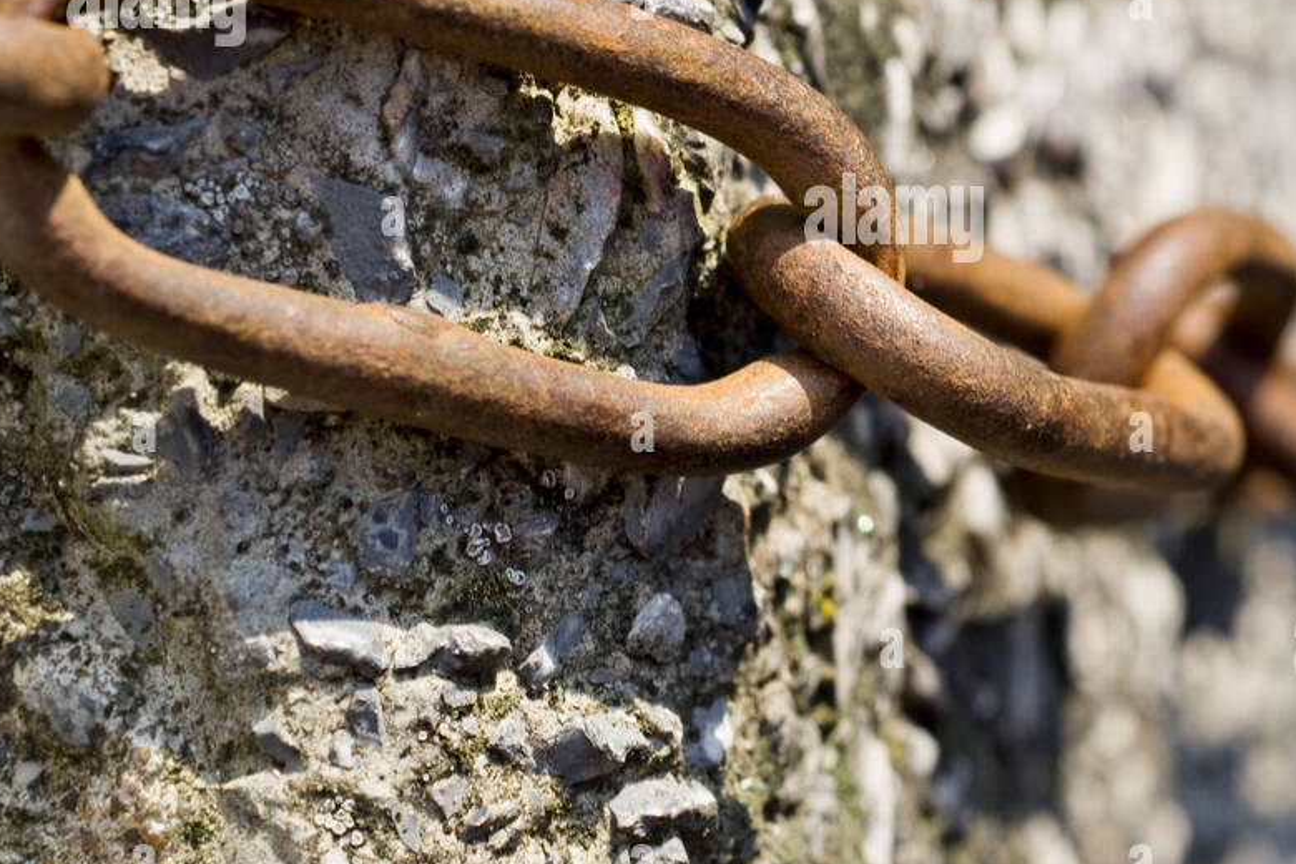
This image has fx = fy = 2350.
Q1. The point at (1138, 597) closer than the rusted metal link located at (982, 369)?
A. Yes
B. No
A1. B

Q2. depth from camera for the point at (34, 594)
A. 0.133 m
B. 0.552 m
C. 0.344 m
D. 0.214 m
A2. A

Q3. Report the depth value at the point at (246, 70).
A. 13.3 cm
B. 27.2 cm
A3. A

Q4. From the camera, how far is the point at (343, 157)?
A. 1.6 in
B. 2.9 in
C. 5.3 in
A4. C

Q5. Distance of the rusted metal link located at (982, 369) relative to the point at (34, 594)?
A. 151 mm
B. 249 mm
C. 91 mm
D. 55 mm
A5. D

